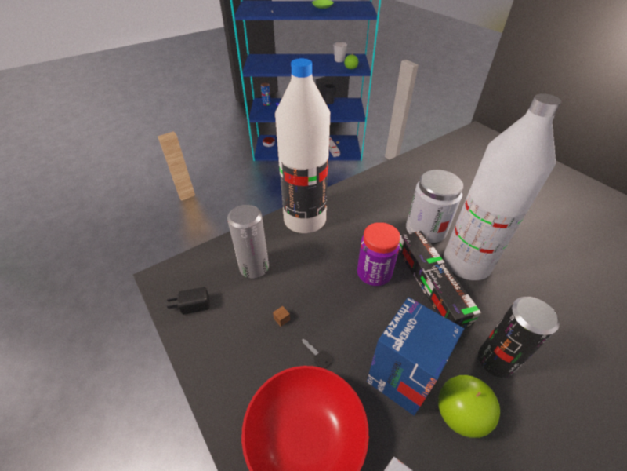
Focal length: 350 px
**Question:** What distance separates the box at (412, 354) from point (307, 346)?
**Answer:** It comes to 7.3 inches.

**Question:** Tell me how far into the scene the plug at (191, 301) sits, measured from the camera.
**Answer:** It's 22.1 inches away.

**Question:** Can you tell how far point (117, 195) is from the camera?
**Answer:** I'd say 86.1 inches.

**Question:** Please compute the straight-line distance between the plug at (191, 301) and the jar at (434, 204).
**Answer:** Roughly 17.3 inches in a straight line.

